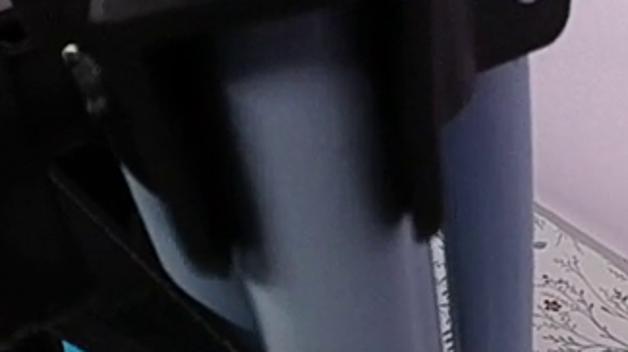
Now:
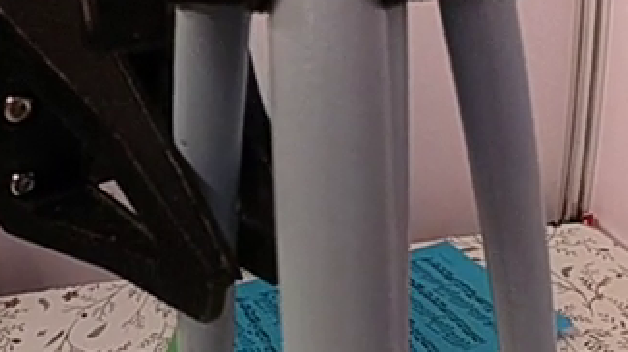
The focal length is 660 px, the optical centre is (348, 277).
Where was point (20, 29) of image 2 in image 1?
moved
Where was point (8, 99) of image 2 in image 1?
moved
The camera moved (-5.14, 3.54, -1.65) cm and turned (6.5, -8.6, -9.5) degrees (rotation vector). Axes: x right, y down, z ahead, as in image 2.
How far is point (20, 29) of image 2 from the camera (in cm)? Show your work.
Same point in image 1: it moved, so can't triangulate
Depth by eye ≈ 10.7 cm
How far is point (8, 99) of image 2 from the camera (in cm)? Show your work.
Same point in image 1: it moved, so can't triangulate
Depth by eye ≈ 12.3 cm
